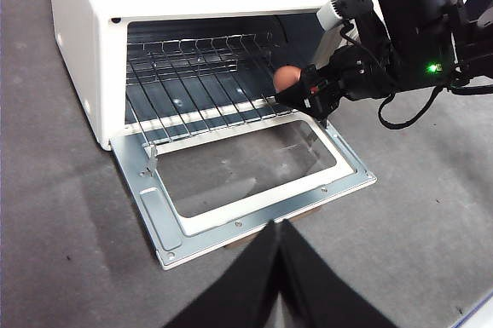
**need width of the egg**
~4.2 centimetres

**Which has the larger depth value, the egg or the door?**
the egg

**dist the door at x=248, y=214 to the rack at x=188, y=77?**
~24.6 centimetres

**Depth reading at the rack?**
~56.7 centimetres

